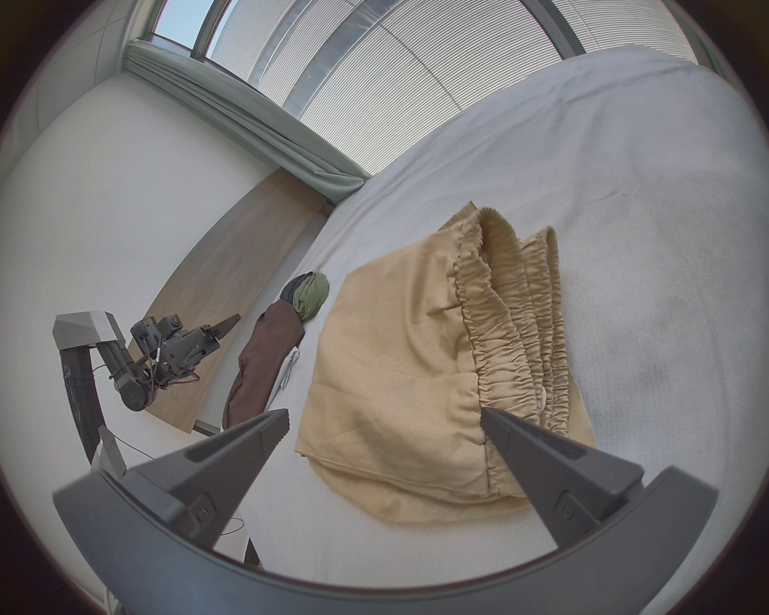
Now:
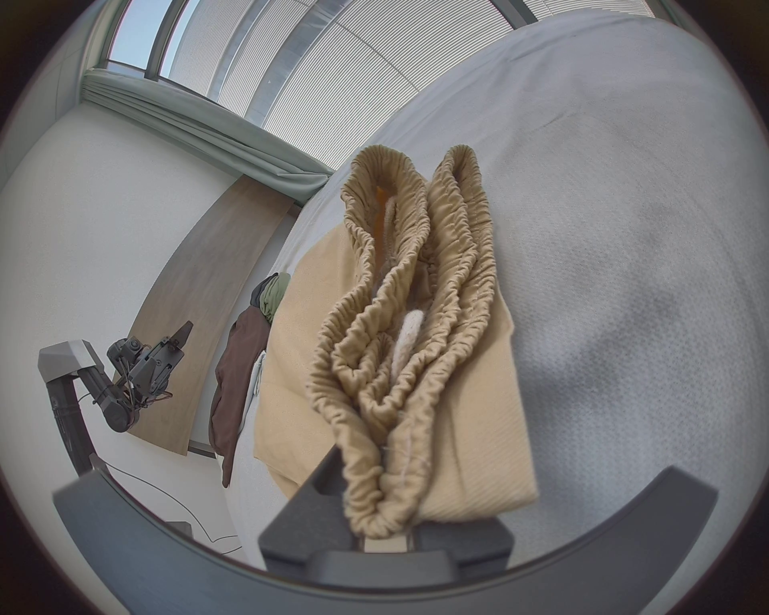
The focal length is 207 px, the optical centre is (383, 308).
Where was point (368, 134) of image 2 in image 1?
[406, 144]
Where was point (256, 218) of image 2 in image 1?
[289, 212]
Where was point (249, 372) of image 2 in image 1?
[278, 366]
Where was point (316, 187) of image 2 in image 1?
[351, 189]
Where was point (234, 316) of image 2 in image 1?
[260, 306]
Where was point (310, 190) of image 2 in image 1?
[344, 191]
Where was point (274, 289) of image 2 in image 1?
[312, 289]
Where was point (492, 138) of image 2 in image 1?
[553, 197]
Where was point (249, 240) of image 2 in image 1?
[279, 232]
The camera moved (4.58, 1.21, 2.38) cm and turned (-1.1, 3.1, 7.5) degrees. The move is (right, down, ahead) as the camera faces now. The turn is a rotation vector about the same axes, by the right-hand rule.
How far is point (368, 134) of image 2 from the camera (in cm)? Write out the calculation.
Match in image 1: (406, 144)
Lens distortion: too large to triangulate
Depth by eye ≈ 92.0 cm
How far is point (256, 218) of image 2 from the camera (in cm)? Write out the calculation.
Match in image 1: (289, 212)
Lens distortion: too large to triangulate
Depth by eye ≈ 102.3 cm
